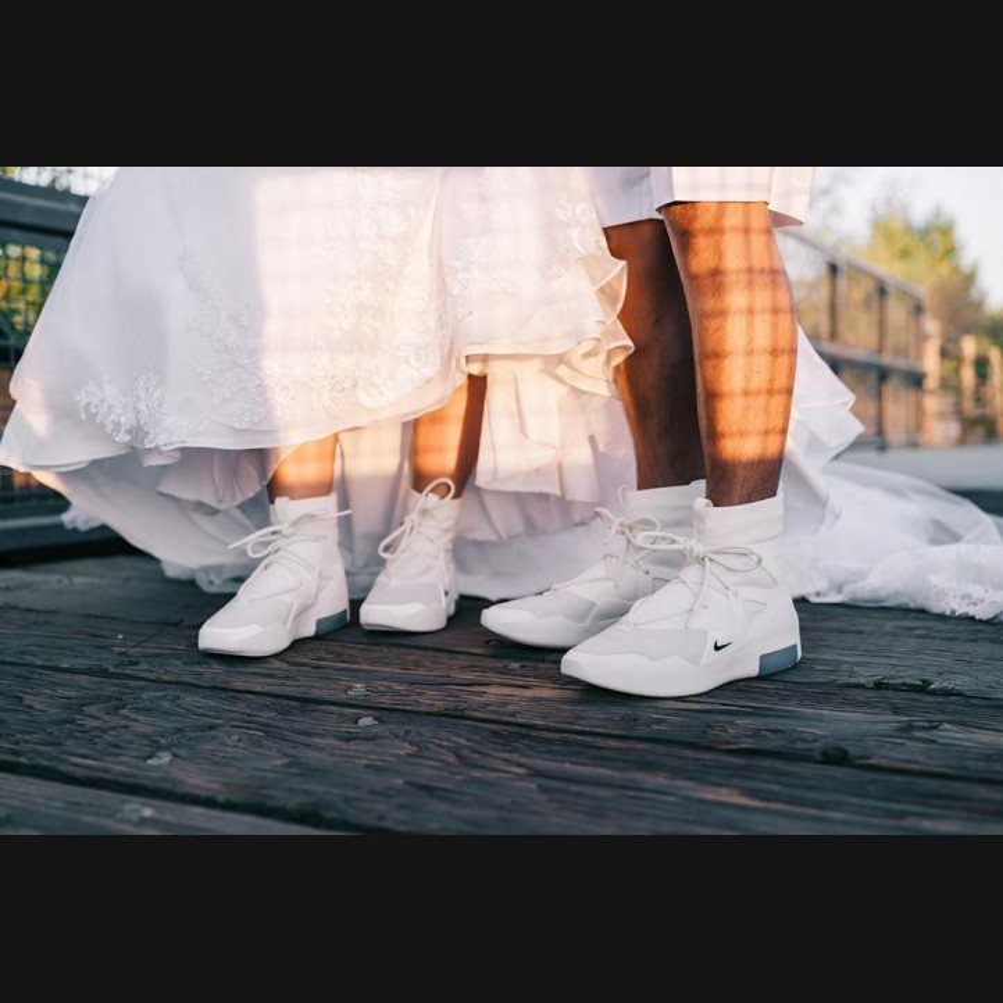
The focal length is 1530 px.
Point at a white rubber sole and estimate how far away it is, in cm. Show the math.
Location: (692, 677)
Edge pixels: (564, 674), (800, 646)
Size in the image = √((800 − 564)² + (674 − 646)²) = 238 px
Real size ≈ 27.7 cm
Distance = focal length × real size ÷ size in the image = 1530 × 27.7 ÷ 238 = 178.1 cm
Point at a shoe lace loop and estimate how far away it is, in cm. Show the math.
Location: (703, 561)
Edge pixels: (638, 542), (757, 570)
Size in the image = √((757 − 638)² + (570 − 542)²) = 122 px
Real size ≈ 14.8 cm
Distance = focal length × real size ÷ size in the image = 1530 × 14.8 ÷ 122 = 185.6 cm
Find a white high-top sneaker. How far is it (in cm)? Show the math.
Location: (703, 611)
Edge pixels: (603, 686), (781, 548)
Size in the image = √((781 − 603)² + (686 − 548)²) = 225 px
Real size ≈ 26.9 cm
Distance = focal length × real size ÷ size in the image = 1530 × 26.9 ÷ 225 = 182.9 cm
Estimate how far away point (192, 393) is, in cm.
214.2
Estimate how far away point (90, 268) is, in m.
2.21
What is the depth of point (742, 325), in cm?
183.4
